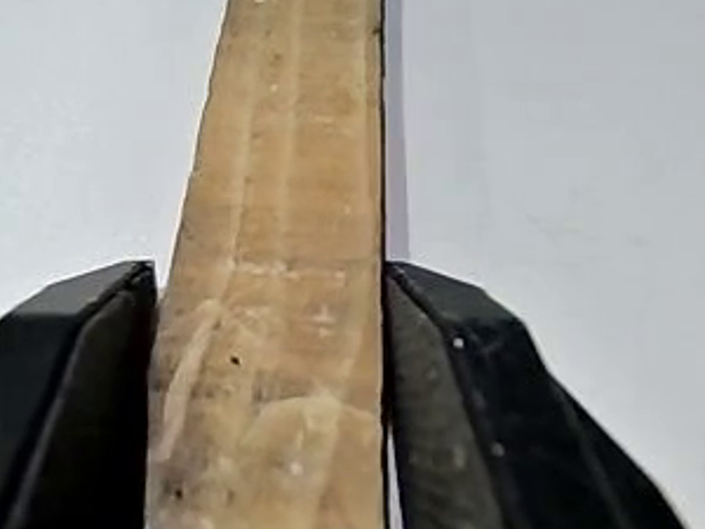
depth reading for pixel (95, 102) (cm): 12.7
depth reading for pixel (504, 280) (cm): 11.6
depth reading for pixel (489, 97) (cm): 13.6
